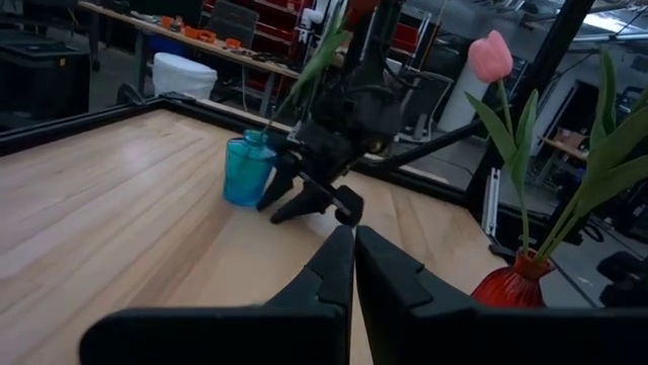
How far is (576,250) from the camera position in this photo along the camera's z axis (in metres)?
3.075

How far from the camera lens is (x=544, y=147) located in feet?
16.273

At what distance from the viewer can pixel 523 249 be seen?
33.2 centimetres

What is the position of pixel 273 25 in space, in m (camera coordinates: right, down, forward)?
(-0.569, -1.737, 3.556)

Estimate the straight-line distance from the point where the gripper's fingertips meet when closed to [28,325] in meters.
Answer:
0.259

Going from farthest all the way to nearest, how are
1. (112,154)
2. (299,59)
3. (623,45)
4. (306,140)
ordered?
(623,45)
(299,59)
(112,154)
(306,140)

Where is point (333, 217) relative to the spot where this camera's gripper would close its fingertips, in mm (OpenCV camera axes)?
(1, 30, 398)

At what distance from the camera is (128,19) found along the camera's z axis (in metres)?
2.528

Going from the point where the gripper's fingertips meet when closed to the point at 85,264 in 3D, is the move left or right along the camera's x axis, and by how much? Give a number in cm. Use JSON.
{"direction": "left", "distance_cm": 22.3}

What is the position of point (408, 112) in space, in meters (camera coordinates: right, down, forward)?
(0.760, -0.677, 3.022)

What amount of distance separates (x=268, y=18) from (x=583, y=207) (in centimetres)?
384.4

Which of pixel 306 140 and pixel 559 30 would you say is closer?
pixel 306 140

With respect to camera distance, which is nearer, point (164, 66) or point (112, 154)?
point (112, 154)

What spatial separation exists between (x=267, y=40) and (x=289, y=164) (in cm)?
353.6

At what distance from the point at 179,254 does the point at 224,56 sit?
2560 mm

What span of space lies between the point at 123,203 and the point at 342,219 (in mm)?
271

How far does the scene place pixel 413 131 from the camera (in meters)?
3.127

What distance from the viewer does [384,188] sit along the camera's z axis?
695mm

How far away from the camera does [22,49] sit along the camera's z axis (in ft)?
5.863

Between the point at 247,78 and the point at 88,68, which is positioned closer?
the point at 88,68

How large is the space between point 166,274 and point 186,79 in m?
2.333

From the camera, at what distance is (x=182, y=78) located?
230.8 cm

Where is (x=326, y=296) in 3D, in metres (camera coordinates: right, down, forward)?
(0.000, 0.021, 0.061)

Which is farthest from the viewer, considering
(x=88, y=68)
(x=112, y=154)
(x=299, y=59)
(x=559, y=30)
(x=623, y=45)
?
(x=623, y=45)

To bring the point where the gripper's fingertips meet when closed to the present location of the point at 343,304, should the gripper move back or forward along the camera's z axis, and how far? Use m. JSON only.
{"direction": "back", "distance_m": 0.051}

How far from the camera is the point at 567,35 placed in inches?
23.18

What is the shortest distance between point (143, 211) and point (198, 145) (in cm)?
24.3
